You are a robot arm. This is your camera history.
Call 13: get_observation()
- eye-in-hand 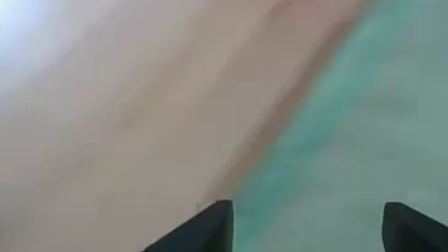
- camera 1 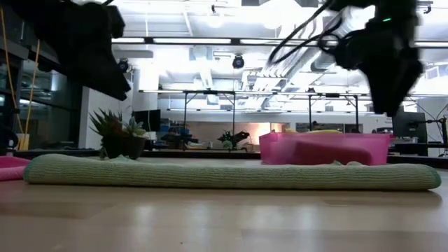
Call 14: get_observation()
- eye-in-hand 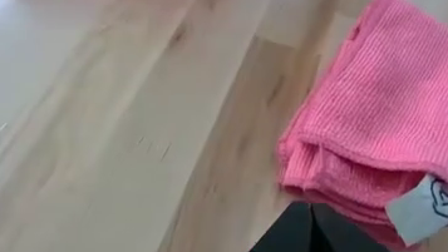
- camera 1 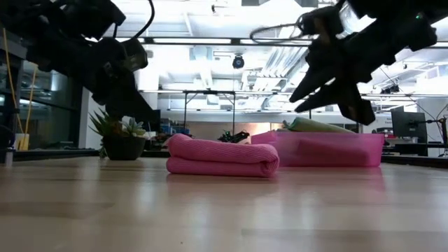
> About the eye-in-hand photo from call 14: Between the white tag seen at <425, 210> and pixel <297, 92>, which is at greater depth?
Pixel <297, 92> is the more distant one.
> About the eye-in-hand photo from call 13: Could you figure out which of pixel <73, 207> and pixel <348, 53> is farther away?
Pixel <348, 53> is farther.
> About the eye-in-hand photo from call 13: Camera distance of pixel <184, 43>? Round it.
Estimated at 11 inches.
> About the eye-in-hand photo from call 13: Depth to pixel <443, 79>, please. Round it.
Close to 10 inches.
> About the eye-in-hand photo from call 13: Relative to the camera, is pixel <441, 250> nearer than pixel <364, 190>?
yes
